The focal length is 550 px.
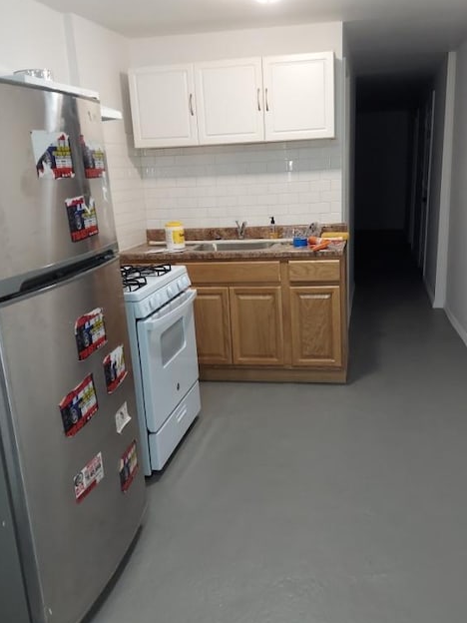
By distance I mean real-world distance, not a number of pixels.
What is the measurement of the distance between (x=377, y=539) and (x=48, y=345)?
1488 mm

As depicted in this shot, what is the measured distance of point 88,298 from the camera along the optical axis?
71.8 inches

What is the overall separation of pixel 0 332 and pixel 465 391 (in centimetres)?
292

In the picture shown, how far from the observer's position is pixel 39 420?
5.25ft

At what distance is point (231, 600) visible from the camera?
194cm

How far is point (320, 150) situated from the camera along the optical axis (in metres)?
3.92

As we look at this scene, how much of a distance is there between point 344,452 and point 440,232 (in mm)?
3146

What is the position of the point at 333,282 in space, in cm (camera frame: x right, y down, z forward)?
(64, -19, 348)

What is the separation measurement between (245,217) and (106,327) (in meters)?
2.39

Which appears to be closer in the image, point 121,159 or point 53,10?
point 53,10

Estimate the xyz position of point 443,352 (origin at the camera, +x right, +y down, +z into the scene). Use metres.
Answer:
(1.59, 0.31, 4.11)

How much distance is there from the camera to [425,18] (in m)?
3.56

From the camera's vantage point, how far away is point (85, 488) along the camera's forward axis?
1824mm

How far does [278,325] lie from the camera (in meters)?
3.64

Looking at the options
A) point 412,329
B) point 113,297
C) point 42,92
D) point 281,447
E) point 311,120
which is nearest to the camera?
point 42,92

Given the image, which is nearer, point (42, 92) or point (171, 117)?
point (42, 92)

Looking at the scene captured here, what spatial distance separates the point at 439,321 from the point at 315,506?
2965mm

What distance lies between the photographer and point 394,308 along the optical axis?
5.36 meters

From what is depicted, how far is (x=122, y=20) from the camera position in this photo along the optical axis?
3.43m

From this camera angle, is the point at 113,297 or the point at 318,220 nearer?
the point at 113,297

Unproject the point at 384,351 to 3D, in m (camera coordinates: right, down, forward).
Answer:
(1.17, 0.31, 4.20)

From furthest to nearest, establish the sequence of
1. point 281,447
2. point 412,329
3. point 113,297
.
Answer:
1. point 412,329
2. point 281,447
3. point 113,297

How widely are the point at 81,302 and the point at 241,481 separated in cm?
133
